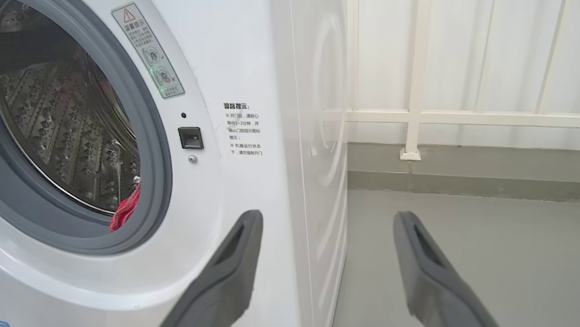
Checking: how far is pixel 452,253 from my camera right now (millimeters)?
approx. 793 millimeters
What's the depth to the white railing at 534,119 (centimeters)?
approx. 97.8 centimeters
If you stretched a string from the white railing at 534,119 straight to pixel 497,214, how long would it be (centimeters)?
approx. 34.0 centimeters
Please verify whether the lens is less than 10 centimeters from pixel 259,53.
no
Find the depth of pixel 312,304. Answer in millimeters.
approx. 412 millimeters
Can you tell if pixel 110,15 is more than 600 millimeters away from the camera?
no
